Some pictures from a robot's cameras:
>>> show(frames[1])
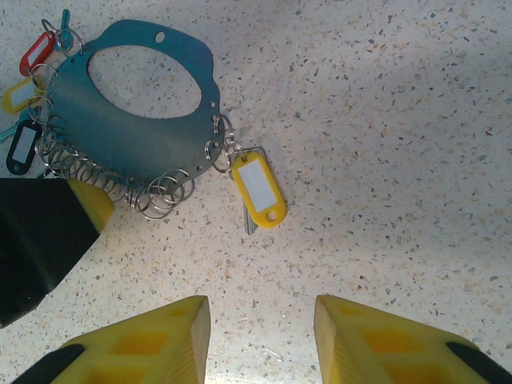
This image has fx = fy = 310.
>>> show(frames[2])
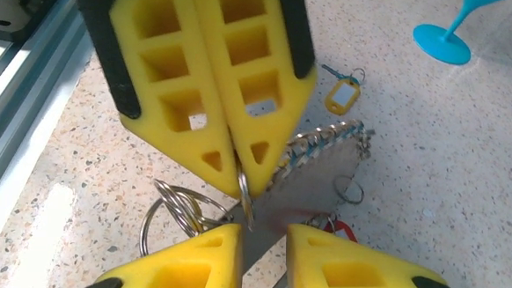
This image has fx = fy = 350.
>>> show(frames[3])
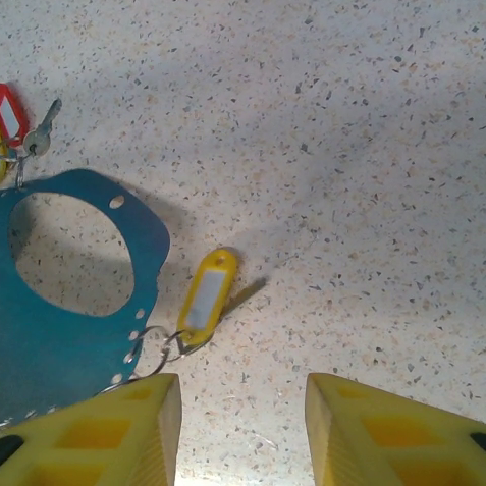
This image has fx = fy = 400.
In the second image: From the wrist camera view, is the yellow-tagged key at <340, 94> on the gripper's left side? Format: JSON {"answer": false}
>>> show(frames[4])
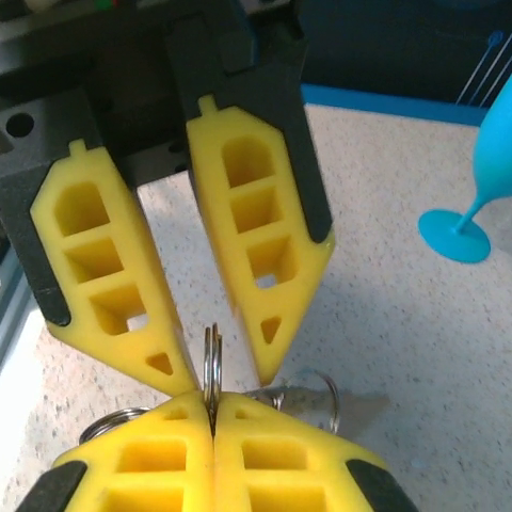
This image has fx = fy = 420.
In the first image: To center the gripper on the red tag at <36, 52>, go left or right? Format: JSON {"answer": "left"}
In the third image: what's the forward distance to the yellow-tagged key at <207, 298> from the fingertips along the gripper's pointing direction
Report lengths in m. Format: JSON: {"answer_m": 0.096}
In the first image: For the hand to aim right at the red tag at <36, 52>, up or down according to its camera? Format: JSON {"answer": "up"}
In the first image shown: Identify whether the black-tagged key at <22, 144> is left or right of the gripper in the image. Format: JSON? {"answer": "left"}
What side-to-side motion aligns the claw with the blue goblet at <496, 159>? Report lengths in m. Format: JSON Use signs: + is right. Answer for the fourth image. {"right_m": 0.231}
